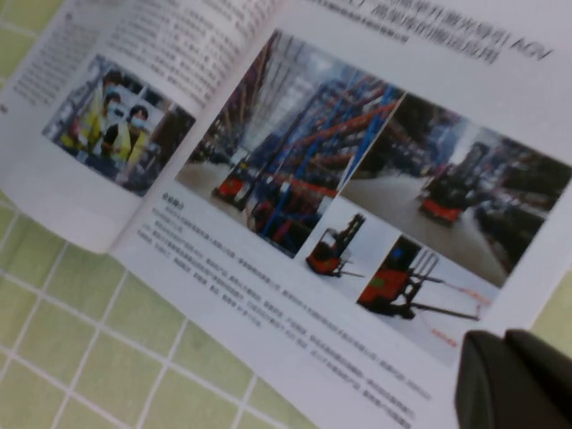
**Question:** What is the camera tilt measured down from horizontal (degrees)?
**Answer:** 65 degrees

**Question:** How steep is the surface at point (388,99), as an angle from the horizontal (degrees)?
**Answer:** 2 degrees

